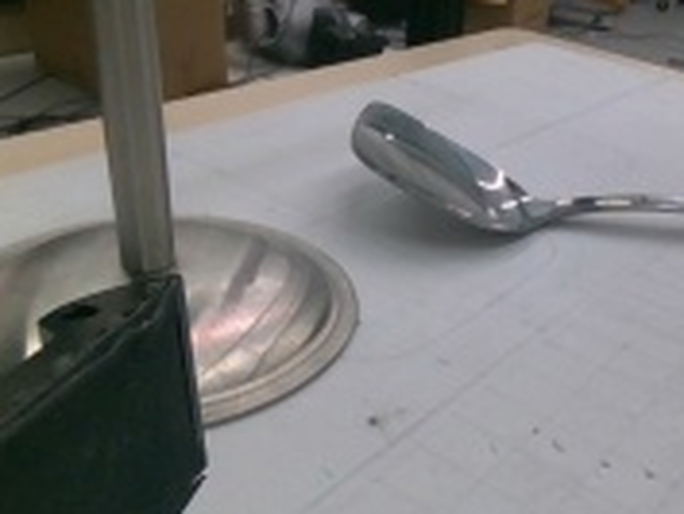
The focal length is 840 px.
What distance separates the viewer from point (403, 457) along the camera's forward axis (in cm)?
25.8

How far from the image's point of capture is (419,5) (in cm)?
153.8

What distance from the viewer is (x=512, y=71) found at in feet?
2.13

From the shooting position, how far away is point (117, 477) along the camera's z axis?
0.254 feet

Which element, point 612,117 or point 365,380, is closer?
point 365,380

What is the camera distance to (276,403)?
0.924ft

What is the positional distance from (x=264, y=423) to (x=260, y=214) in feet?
0.49

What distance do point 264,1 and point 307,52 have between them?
0.599 feet

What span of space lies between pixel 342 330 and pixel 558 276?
0.10 metres

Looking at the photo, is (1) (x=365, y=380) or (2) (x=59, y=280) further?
(2) (x=59, y=280)

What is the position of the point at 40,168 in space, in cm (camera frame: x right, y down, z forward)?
(-14.0, -4.2, 44.0)

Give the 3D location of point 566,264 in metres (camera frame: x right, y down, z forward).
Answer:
(0.102, 0.003, 0.370)

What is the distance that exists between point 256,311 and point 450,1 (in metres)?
1.31

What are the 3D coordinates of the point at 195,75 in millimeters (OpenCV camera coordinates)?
(-376, -486, 2376)

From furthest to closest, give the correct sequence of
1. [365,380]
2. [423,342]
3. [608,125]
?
1. [608,125]
2. [423,342]
3. [365,380]

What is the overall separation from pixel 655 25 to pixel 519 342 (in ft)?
12.06

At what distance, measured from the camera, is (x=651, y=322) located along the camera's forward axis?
327 millimetres

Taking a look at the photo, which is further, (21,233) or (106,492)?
(21,233)

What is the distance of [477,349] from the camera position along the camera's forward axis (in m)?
0.31

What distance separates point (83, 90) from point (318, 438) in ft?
7.76

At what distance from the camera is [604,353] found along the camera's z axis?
30.8 cm

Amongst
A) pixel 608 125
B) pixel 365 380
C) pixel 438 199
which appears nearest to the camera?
pixel 365 380

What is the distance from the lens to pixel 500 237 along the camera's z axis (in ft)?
1.28
